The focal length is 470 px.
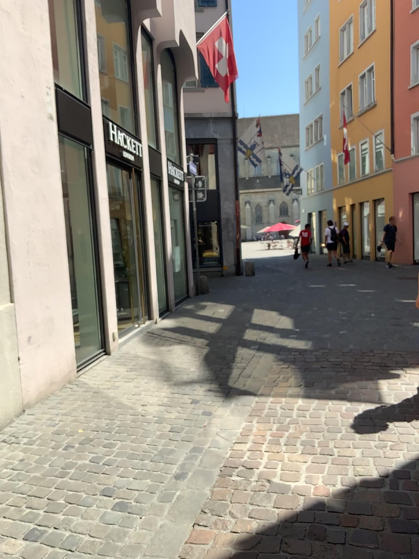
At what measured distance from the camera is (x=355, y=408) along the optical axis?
3.43m

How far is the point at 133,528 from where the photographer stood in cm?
221

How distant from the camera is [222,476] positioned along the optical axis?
8.65ft

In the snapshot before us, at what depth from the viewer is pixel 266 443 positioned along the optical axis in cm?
299

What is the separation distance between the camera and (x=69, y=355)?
4.48 m

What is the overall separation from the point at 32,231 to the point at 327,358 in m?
2.99

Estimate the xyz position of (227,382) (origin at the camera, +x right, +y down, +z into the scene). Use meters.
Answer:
(0.15, 0.94, 4.24)

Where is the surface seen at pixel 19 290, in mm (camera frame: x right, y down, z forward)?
(-1474, 97, 3633)

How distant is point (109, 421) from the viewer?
3467mm

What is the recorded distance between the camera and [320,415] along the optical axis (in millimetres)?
3363

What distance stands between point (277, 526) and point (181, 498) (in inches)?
21.8

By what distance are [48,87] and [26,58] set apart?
0.42 m

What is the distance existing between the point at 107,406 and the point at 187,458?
1.15m

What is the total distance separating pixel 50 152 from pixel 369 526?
3.69 m

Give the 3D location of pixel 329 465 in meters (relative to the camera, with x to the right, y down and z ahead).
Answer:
(0.67, 1.06, 2.65)

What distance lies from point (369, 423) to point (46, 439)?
217cm

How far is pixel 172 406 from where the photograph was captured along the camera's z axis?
3.75 meters

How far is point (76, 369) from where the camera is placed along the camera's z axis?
4.80 m
